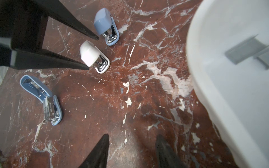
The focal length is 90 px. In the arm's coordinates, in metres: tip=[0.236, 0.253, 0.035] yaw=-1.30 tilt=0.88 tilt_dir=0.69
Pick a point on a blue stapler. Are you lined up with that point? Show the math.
Blue stapler: pixel (104, 23)
Where the gripper would land if it went straight down: (139, 134)
Offset right in the picture: about -0.037 m
Offset up in the picture: about 0.145 m
Picture right, in the arm's axes = (cos(yaw), sin(yaw)) = (cos(-1.30), sin(-1.30)) = (0.267, -0.964)
Picture up, in the arm's axes = (-sin(yaw), cos(yaw)) = (0.964, 0.267)
Move = offset right * picture right + offset up * picture up = -0.037 * (0.267, -0.964) + 0.145 * (0.964, 0.267) = (0.130, 0.074) m
New position = tip + move = (0.236, 0.253) + (0.130, 0.074) = (0.366, 0.327) m
Length of the move = sqrt(0.130^2 + 0.074^2) = 0.150 m
Lined up (within 0.02 m)? 0.150 >= 0.02, so no
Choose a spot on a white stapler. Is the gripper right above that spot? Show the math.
White stapler: pixel (89, 54)
Where the gripper would land if it went straight down: (139, 134)
Offset right in the picture: about -0.060 m
Offset up in the picture: about 0.100 m
Picture right, in the arm's axes = (cos(yaw), sin(yaw)) = (cos(-1.30), sin(-1.30)) = (0.267, -0.964)
Picture up, in the arm's axes = (-sin(yaw), cos(yaw)) = (0.964, 0.267)
Move = offset right * picture right + offset up * picture up = -0.060 * (0.267, -0.964) + 0.100 * (0.964, 0.267) = (0.080, 0.085) m
New position = tip + move = (0.236, 0.253) + (0.080, 0.085) = (0.316, 0.338) m
Length of the move = sqrt(0.080^2 + 0.085^2) = 0.117 m
Lined up (within 0.02 m)? 0.117 >= 0.02, so no
